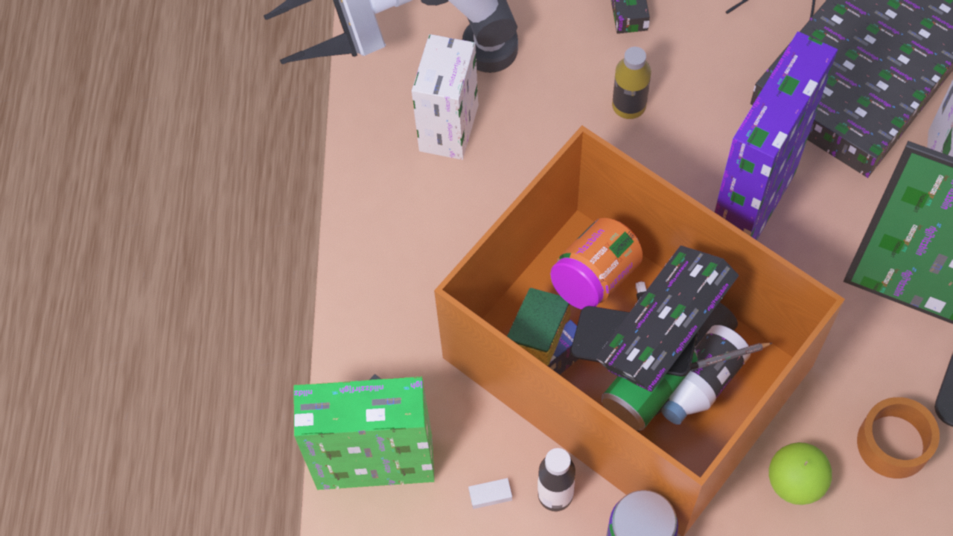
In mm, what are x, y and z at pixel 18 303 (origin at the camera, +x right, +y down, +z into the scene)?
(-902, 70, 2899)

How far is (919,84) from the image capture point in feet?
6.90

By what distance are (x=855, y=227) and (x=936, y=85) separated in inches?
9.90

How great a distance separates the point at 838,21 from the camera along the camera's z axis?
2.15 metres

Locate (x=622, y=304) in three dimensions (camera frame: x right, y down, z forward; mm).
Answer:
(201, 50, 2027)

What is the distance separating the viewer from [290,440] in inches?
108.64

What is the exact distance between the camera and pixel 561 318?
1.90 metres

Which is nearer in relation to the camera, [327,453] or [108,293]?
[327,453]

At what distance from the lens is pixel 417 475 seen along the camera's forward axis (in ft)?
6.22

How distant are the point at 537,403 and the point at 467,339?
4.76 inches

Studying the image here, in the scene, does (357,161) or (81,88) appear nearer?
(357,161)

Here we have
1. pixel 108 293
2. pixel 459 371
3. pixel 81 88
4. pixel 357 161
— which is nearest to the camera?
pixel 459 371

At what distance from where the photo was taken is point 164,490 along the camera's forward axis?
2724 millimetres

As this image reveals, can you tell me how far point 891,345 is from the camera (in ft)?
6.54

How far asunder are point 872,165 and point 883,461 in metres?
0.44

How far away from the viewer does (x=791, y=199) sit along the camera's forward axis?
2093 mm

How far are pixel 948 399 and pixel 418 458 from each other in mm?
709
